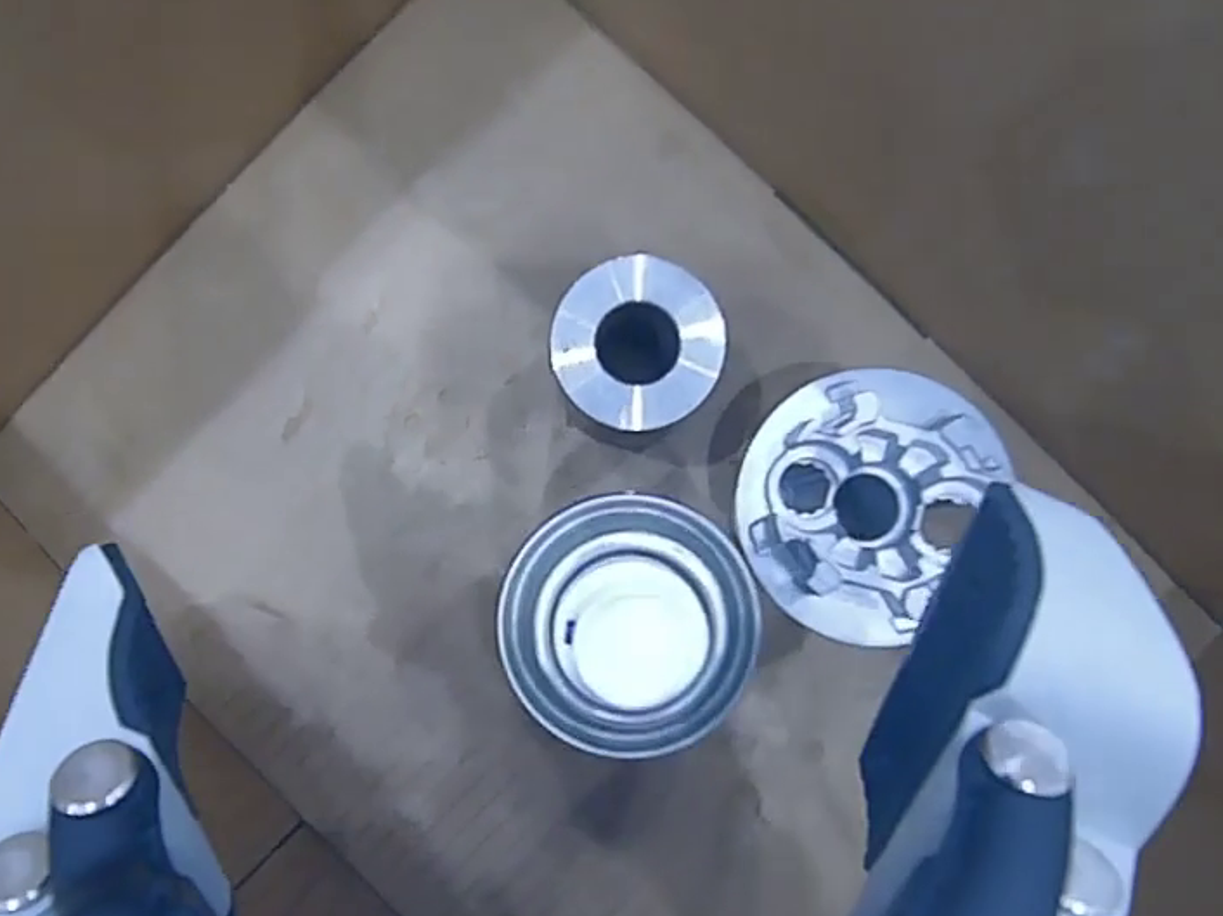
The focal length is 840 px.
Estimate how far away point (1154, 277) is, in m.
0.14
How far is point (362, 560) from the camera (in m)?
0.24
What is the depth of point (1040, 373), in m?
0.20
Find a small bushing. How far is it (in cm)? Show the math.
Location: (638, 341)
Edges: (575, 405), (700, 280)
Size in pixels = sqrt((700 - 575)^2 + (405 - 280)^2) = 177 px
Real size: about 3.9 cm
Distance from the camera = focal length * real size / size in pixels = 840 * 3.9 / 177 = 18.5 cm
